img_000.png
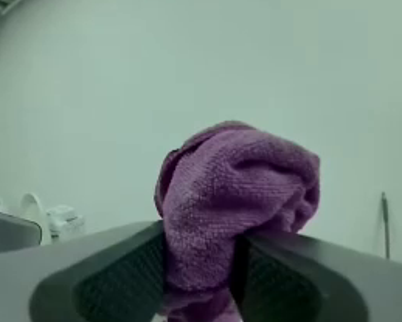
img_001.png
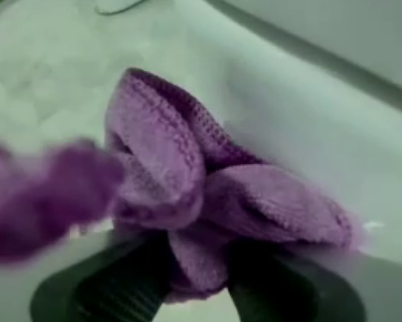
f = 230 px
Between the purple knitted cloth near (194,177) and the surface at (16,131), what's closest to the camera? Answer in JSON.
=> {"result": "purple knitted cloth near (194,177)"}
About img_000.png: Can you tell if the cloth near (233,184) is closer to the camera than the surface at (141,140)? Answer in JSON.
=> {"result": true}
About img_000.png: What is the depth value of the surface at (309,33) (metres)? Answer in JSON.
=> {"result_m": 0.9}
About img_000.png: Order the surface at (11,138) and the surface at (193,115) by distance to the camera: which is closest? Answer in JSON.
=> {"result": "surface at (193,115)"}
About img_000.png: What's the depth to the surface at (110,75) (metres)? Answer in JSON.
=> {"result_m": 1.4}
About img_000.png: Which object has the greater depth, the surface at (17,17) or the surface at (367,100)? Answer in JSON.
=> {"result": "surface at (17,17)"}
